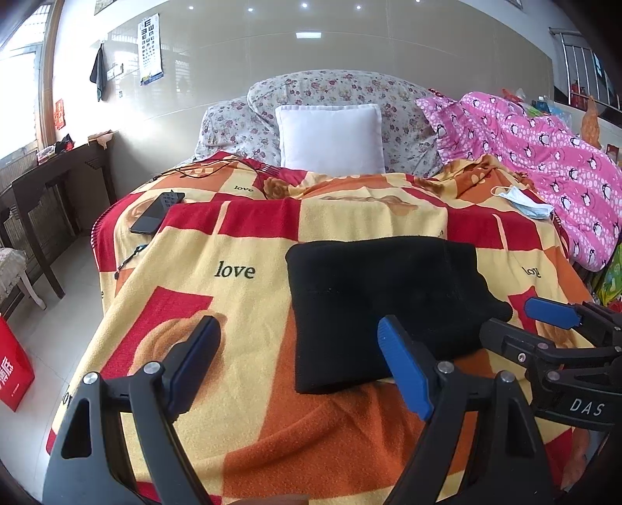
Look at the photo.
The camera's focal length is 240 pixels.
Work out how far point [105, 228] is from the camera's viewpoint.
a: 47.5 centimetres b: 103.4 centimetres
a
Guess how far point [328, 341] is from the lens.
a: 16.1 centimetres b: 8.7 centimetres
a
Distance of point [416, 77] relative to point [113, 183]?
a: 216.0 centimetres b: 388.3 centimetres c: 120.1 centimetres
a
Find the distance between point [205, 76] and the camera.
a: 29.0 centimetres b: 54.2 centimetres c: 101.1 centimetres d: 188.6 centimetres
c
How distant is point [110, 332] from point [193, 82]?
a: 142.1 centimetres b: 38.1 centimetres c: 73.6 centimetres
a
